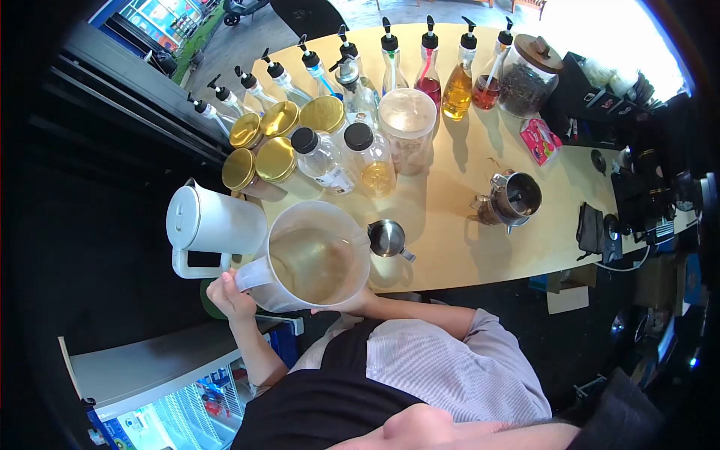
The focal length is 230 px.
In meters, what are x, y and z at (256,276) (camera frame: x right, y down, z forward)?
(-0.133, 0.055, 0.259)

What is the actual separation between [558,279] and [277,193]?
143.0cm

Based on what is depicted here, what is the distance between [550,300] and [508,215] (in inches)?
45.38

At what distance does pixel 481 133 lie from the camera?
493 mm

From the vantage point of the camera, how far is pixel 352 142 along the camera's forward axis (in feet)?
1.017

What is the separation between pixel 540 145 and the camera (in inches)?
16.30

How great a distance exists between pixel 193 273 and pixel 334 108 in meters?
0.427

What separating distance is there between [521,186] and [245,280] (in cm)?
46.7

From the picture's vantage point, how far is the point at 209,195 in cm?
38.4

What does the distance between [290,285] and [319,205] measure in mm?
224

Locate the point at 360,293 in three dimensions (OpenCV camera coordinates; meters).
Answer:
(-0.007, 0.114, 0.420)

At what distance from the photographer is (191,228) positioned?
13.38 inches

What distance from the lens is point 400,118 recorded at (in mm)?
312

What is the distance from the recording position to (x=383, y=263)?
1.678 feet

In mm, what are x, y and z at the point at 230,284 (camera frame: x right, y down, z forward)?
(-176, 69, 259)

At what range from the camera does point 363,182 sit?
0.515 metres

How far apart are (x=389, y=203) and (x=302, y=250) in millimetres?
217

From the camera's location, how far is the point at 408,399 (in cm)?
18.7
